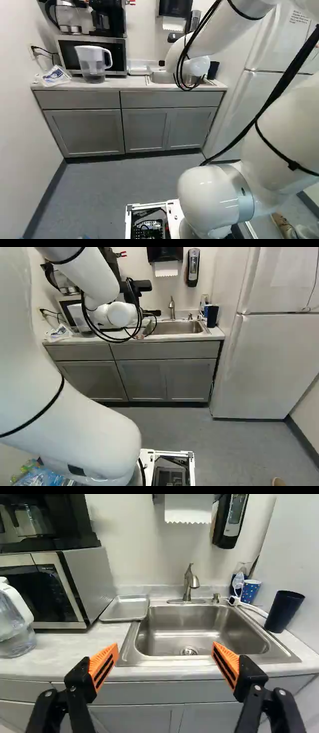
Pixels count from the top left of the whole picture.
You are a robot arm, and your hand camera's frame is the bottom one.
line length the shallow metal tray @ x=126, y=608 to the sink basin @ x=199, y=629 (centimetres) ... 49
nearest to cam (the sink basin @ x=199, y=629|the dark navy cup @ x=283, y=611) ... dark navy cup
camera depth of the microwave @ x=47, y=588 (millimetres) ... 411
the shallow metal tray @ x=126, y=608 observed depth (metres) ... 0.71
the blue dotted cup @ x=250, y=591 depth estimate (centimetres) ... 69
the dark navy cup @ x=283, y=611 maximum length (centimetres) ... 18
